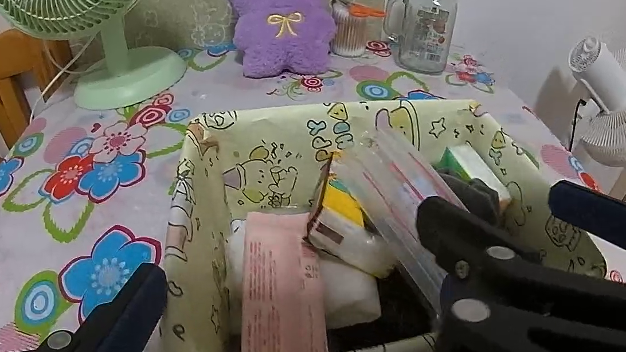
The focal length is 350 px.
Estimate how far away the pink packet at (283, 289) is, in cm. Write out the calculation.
True size ≈ 3.9 cm
Edge pixels: (241, 289), (323, 289)
Size in pixels = 323 - 241 = 82 px
Distance from the camera = focal length * true size / size in pixels = 350 * 3.9 / 82 = 16.6 cm
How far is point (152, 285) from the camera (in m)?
0.101
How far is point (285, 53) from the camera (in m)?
0.439
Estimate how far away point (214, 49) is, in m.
0.539
